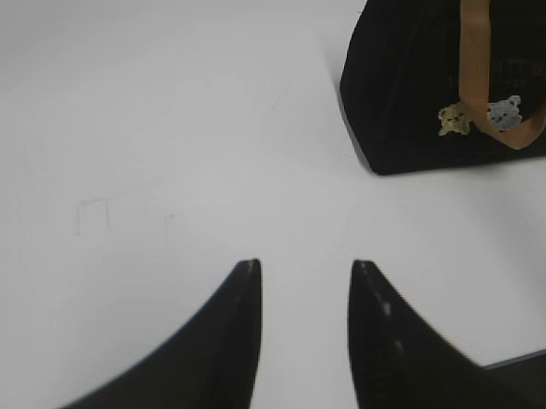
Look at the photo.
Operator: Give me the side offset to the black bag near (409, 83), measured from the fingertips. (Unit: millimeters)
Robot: right 83 millimeters
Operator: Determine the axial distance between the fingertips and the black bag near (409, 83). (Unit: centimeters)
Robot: 26 centimeters
